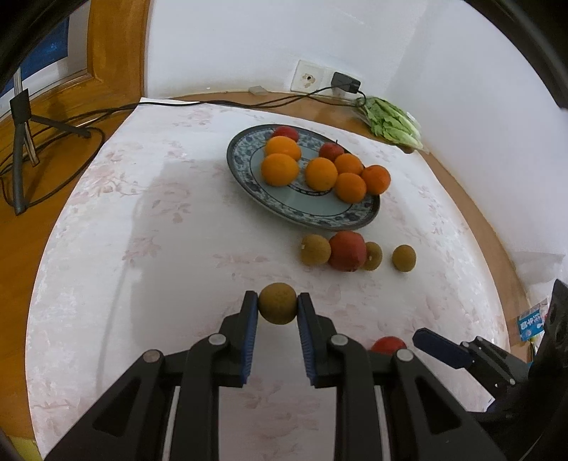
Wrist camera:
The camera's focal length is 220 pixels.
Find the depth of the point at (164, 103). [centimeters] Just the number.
26.9

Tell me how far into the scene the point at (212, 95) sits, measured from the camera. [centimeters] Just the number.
34.0

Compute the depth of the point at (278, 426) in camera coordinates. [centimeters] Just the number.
9.9

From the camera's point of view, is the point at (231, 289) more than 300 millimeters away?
no

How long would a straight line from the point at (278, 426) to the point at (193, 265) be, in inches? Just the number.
4.9

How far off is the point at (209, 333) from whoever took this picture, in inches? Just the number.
4.9

